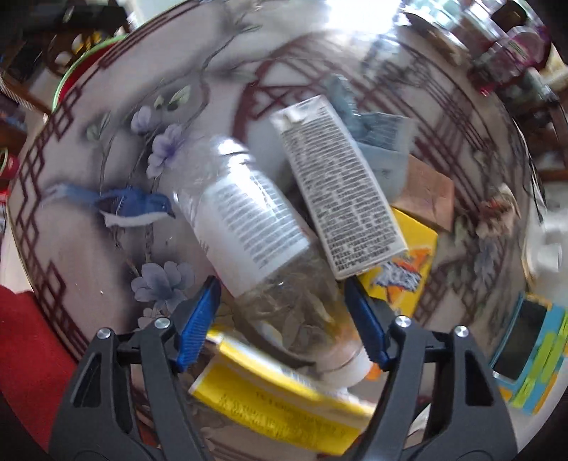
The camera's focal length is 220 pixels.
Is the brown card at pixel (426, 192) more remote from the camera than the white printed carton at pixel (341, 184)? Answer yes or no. Yes
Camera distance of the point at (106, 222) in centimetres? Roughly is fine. Around 14cm
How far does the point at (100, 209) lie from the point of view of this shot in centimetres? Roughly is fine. Around 15cm
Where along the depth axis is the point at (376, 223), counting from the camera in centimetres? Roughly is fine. Around 10cm
